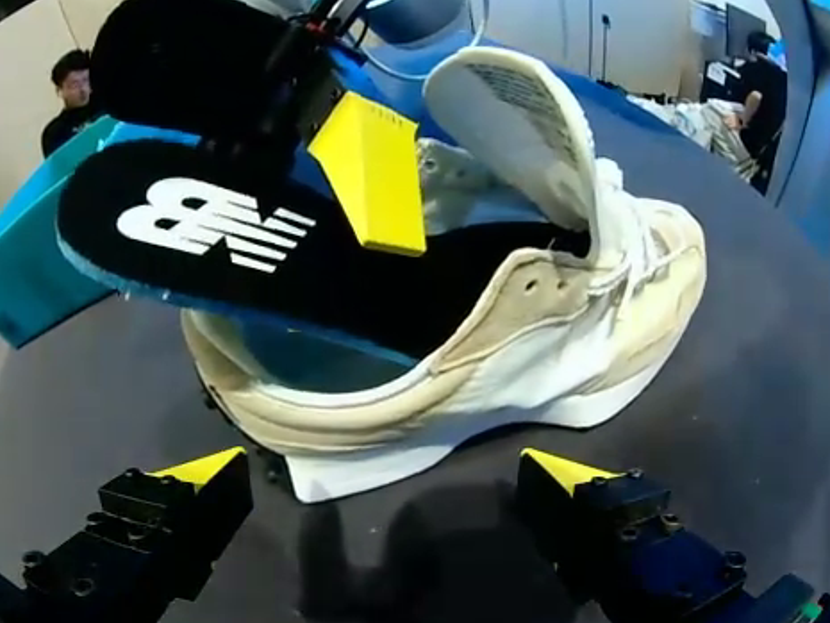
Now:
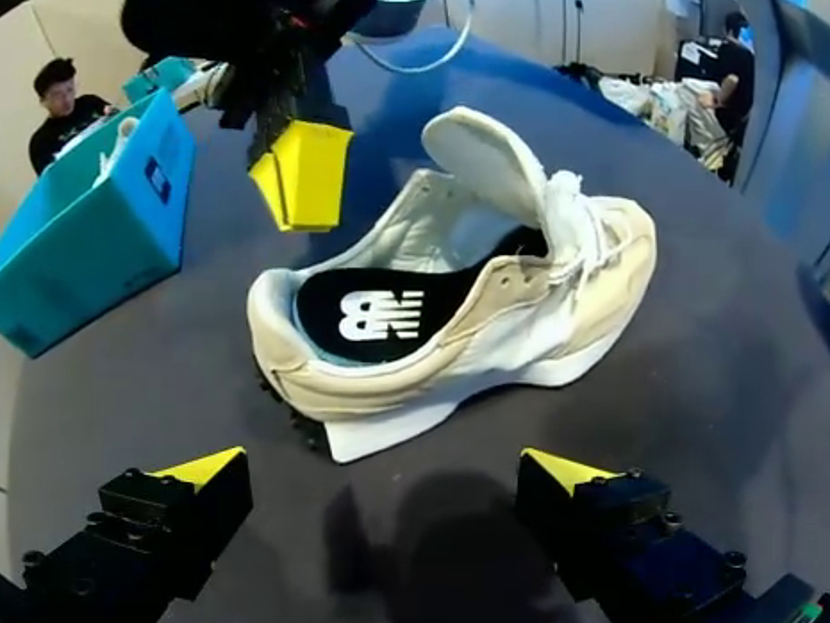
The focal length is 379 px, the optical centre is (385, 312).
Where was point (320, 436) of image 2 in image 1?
[281, 470]
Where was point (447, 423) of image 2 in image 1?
[440, 466]
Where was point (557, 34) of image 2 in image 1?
[583, 52]
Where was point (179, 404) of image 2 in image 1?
[144, 412]
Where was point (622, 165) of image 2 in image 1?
[658, 178]
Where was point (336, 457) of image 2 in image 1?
[301, 497]
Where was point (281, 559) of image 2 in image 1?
[233, 604]
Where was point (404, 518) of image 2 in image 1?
[380, 578]
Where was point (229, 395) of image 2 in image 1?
[196, 408]
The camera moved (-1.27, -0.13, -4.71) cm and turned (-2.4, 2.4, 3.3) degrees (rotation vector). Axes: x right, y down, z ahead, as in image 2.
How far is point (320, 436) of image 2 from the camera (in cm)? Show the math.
Same point in image 1: (281, 470)
Lens distortion: too large to triangulate
Depth: about 24.0 cm
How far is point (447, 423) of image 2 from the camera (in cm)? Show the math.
Same point in image 1: (440, 466)
Lens distortion: too large to triangulate
Depth: about 23.1 cm
